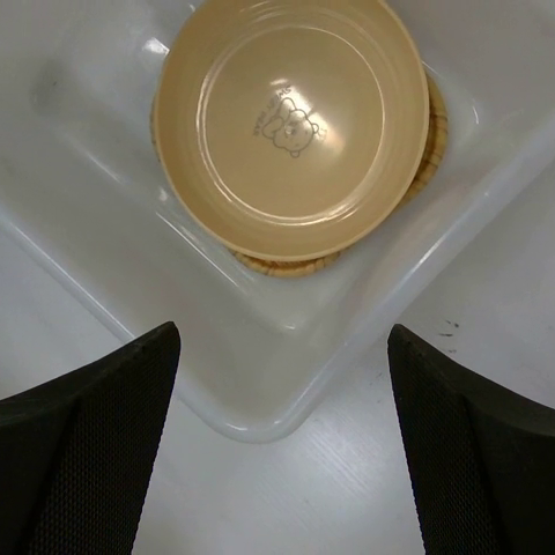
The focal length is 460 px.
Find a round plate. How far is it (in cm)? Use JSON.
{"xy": [291, 115], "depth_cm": 34.0}
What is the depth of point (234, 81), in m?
0.344
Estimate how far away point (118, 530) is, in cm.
10.0
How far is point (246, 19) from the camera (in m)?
0.331
